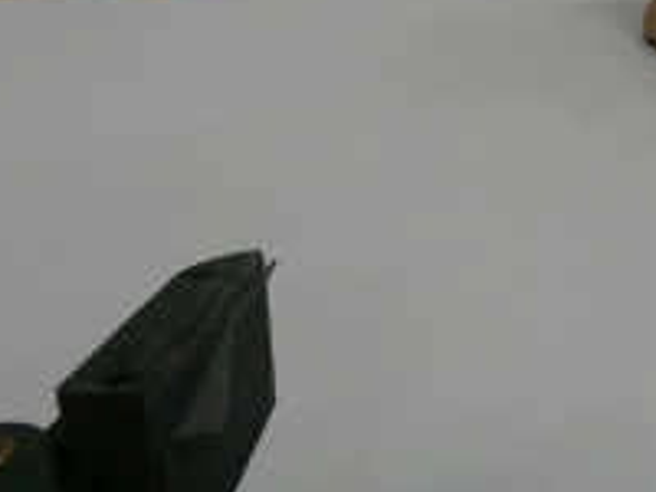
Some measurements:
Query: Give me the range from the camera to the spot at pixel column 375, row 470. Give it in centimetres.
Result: ~19 centimetres.
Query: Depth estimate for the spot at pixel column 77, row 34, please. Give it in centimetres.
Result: ~36 centimetres.
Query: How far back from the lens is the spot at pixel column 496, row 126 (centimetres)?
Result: ~32 centimetres.
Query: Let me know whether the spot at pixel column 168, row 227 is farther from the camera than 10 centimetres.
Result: Yes.
